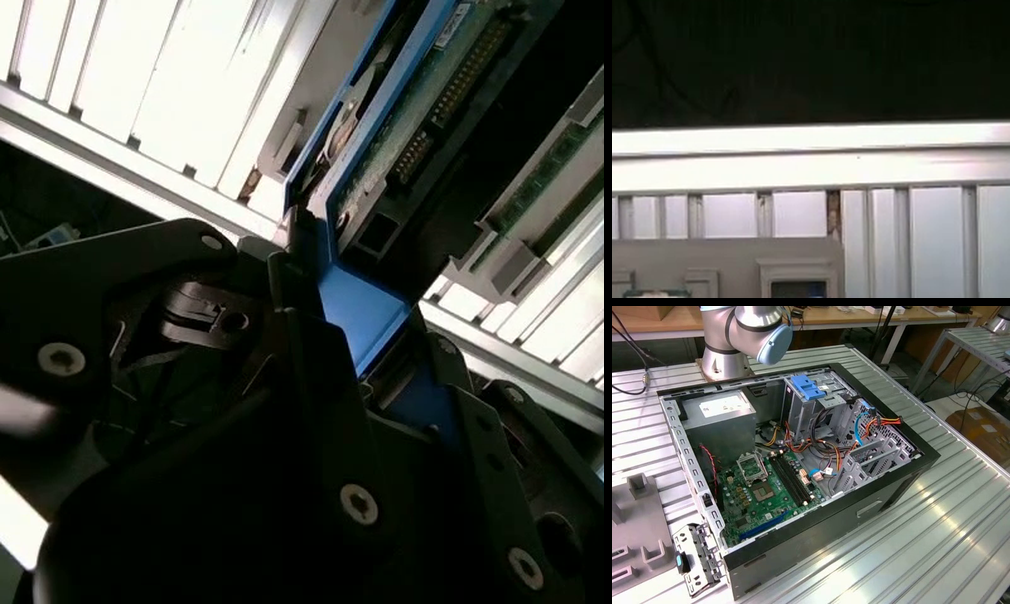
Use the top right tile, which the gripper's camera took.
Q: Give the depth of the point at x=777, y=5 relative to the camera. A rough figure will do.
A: 47 inches.
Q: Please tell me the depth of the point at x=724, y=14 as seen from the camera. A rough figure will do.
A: 47 inches.
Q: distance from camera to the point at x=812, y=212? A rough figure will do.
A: 14 inches.
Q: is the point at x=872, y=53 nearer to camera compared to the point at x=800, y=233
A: No.
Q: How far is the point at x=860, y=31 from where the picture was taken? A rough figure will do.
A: 47 inches.
